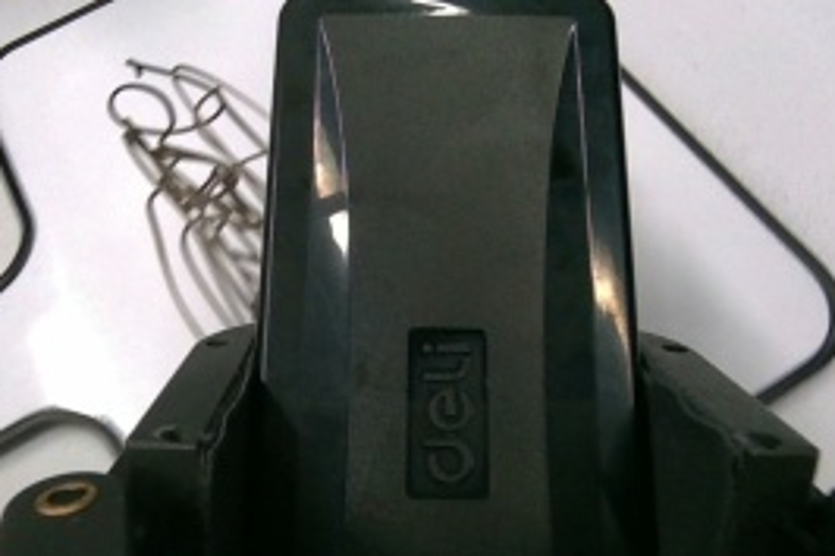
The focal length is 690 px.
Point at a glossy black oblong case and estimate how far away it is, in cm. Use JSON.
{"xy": [447, 526], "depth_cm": 7.1}
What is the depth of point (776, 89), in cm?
18.1
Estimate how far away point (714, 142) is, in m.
0.176
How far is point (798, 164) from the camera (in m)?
0.171
